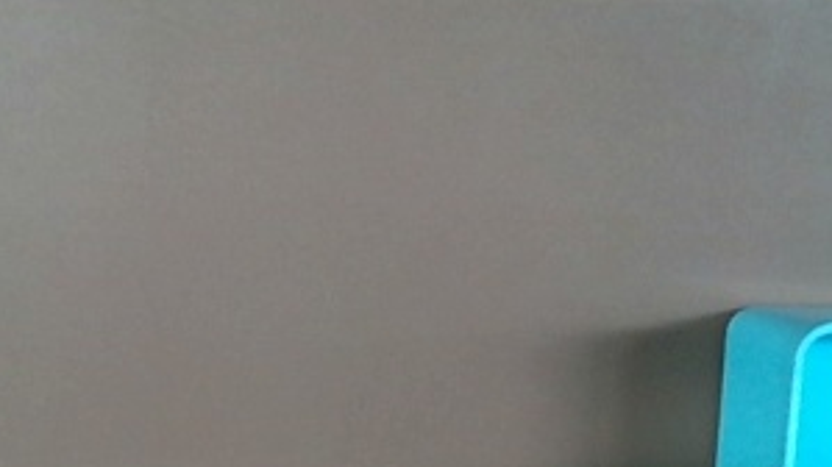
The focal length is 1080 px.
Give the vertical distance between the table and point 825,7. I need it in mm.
Its height is 0 mm.

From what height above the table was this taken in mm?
The camera is at 506 mm.

